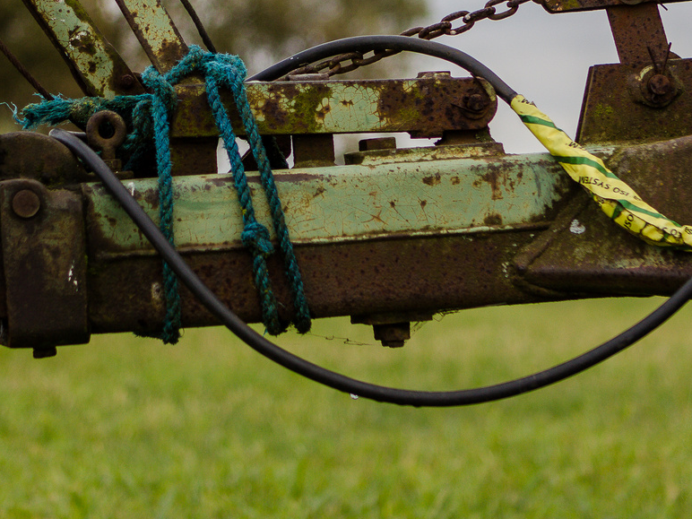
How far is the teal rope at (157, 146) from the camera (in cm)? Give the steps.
Edge pixels: (203, 49), (302, 333)
Real size ≈ 27.6 cm
Size in the image = √((302 - 203)² + (333 - 49)²) = 301 px
Focal length ≈ 4380 px
Depth = focal length · real size / size in the image = 4380 · 27.6 / 301 = 401.6 cm
